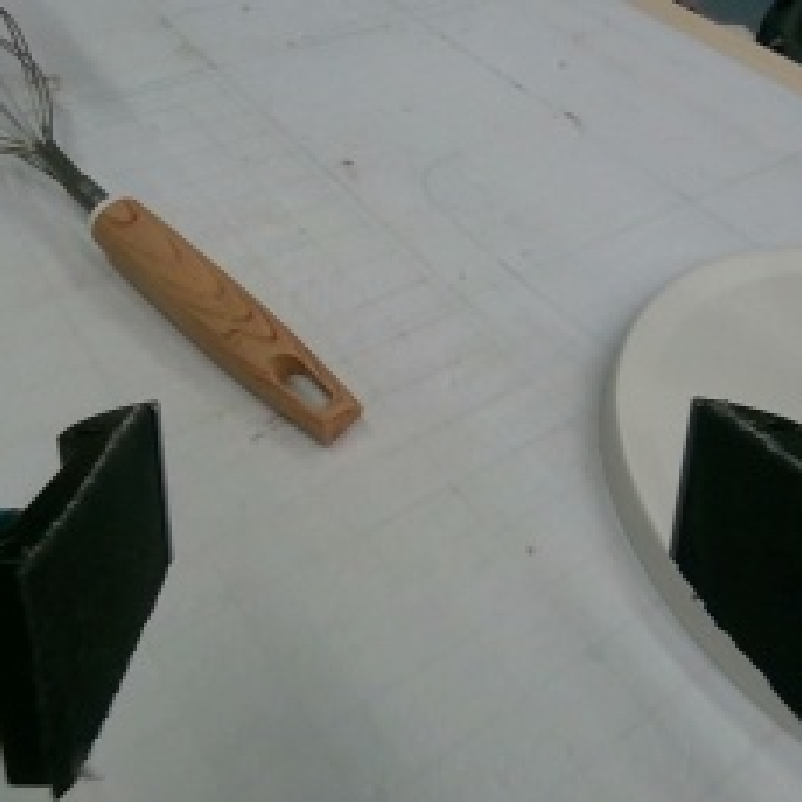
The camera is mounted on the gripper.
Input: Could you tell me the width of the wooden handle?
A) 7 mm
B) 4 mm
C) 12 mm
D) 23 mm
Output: D) 23 mm
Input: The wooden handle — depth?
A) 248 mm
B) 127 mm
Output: A) 248 mm
